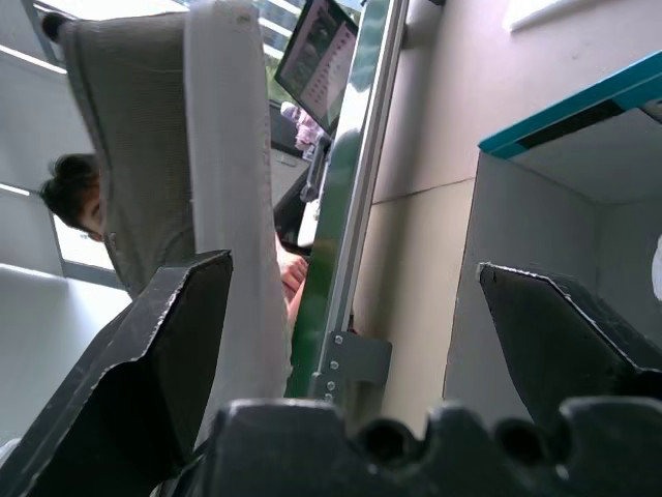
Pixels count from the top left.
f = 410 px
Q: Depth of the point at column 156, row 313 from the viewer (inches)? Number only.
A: 2.5
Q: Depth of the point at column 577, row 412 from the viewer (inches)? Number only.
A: 2.1
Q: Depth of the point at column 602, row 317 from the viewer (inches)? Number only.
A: 2.7
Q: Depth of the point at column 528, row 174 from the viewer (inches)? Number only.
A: 8.2
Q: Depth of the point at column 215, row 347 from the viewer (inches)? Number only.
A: 3.3
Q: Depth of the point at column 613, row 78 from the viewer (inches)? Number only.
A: 5.4
